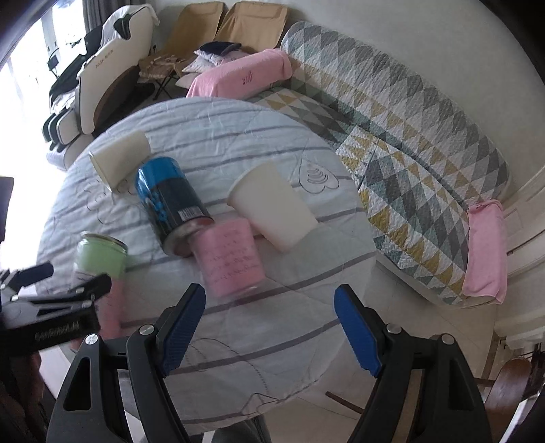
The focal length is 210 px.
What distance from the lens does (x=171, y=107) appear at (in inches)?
13.43

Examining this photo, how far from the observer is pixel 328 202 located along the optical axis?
0.934 ft

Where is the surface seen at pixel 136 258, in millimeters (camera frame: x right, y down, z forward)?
(-164, 32, 223)

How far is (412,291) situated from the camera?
0.988m

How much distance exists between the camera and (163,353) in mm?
66

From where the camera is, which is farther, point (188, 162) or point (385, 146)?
point (385, 146)

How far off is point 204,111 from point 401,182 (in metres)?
0.873

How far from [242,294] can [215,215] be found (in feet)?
0.339

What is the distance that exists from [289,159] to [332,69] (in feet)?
3.179

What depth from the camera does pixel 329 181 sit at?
0.988 ft

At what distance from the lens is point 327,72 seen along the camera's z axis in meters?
0.852

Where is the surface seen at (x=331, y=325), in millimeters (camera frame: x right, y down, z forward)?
(74, 107, 221)

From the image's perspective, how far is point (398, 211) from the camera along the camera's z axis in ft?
2.394

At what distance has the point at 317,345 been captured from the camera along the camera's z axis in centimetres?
21.0

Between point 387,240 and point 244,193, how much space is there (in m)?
0.748

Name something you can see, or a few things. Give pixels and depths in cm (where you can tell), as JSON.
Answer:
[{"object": "pink cup", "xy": [228, 259], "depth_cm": 18.6}, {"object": "triangle-pattern quilt", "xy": [426, 153], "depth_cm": 83.6}, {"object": "massage chair", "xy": [95, 82]}]

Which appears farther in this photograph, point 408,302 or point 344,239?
point 408,302

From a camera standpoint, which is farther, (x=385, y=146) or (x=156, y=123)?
(x=385, y=146)
